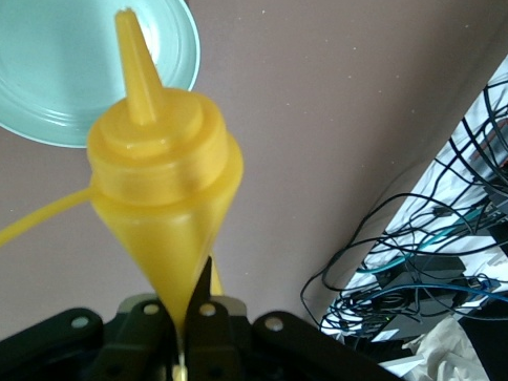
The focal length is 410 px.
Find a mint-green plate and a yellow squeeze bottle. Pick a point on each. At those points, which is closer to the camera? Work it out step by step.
Mint-green plate: at (28, 45), depth ~ 33.4 cm
Yellow squeeze bottle: at (164, 153), depth ~ 9.8 cm
Compare the depths: 9.8 < 33.4
Answer: yellow squeeze bottle
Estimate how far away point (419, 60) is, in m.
0.44
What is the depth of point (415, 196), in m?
0.67
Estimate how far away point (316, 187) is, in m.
0.58
